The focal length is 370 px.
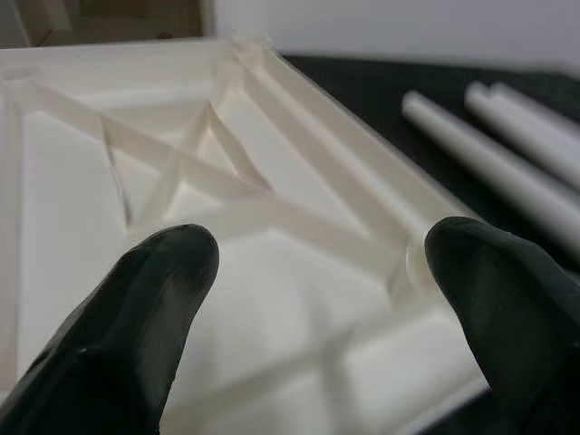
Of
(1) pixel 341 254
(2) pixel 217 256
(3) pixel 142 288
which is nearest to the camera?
(3) pixel 142 288

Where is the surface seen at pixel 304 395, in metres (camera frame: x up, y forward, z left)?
(-0.084, 0.172, -0.006)

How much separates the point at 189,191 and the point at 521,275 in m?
0.23

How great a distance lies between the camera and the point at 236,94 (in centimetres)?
38.6

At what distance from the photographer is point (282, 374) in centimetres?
18.0

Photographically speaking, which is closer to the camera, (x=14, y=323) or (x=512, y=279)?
(x=512, y=279)

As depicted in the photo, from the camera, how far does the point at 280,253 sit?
237 millimetres

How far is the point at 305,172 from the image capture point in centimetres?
29.1

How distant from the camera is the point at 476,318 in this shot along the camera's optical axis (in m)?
0.08

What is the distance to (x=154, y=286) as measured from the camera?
6.7 centimetres

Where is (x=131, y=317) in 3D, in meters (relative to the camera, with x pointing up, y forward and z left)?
(-0.017, 0.060, 0.026)

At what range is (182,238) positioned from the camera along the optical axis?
0.09 m

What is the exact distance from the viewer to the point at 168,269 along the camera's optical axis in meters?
0.07

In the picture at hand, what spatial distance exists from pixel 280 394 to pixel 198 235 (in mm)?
114

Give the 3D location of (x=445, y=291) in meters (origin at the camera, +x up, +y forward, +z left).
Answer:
(-0.019, 0.094, -0.039)

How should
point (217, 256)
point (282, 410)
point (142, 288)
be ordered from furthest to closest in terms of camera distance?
point (282, 410)
point (217, 256)
point (142, 288)

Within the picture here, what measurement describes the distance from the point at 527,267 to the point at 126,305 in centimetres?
7.2

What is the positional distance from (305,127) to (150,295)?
27.2cm

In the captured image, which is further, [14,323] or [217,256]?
[14,323]

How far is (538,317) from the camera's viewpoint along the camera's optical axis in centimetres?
6.2

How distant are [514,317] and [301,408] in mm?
127

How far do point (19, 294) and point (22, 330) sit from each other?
0.02 meters
